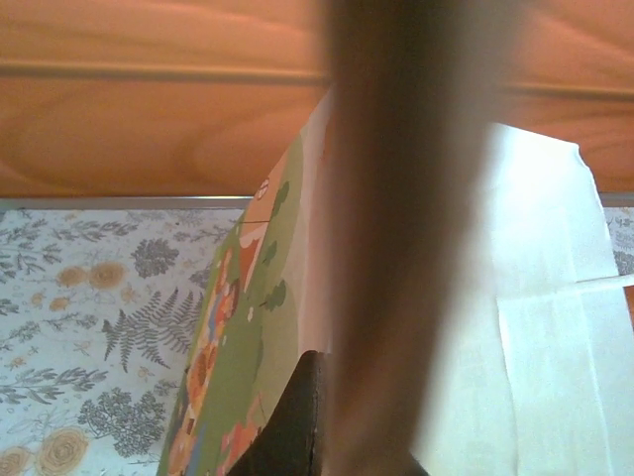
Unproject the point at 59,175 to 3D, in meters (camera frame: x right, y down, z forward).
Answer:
(-0.364, -0.087, 0.540)

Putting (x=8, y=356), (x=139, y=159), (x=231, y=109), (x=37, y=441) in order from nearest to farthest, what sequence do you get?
(x=37, y=441) → (x=8, y=356) → (x=231, y=109) → (x=139, y=159)

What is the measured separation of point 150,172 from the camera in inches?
21.99

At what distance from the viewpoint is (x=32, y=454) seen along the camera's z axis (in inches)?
13.78

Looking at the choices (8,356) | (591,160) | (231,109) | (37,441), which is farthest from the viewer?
(591,160)

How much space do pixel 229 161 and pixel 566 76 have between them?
1.604ft

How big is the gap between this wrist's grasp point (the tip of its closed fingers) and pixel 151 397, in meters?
0.37

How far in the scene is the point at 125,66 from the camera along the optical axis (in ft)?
1.46

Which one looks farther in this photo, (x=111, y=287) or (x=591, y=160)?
(x=591, y=160)

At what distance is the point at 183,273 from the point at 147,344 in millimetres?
99

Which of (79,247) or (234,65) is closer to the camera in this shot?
(234,65)

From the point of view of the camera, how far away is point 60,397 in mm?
382

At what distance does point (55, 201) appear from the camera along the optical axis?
541 mm

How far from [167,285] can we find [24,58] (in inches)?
11.67

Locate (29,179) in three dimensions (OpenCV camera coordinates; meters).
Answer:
(-0.406, -0.080, 0.539)

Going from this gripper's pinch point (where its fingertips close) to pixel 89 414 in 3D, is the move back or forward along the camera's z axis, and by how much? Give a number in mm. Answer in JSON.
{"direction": "forward", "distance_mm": 280}

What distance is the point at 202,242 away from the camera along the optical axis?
526mm

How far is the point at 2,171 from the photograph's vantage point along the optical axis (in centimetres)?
52.2

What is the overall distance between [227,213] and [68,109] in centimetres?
23.3

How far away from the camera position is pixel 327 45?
1.508 feet

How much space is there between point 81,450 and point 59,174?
369 millimetres

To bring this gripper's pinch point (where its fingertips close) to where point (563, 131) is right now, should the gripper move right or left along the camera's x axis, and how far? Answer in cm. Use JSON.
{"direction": "right", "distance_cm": 38.7}

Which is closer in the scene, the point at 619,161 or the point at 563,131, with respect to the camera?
the point at 563,131

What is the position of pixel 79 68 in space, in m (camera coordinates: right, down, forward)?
(-0.272, -0.192, 0.438)

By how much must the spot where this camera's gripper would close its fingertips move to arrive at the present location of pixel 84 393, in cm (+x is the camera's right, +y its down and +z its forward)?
(-23.8, 12.5, 29.2)

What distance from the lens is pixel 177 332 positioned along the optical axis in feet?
1.45

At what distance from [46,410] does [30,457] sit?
0.133 feet
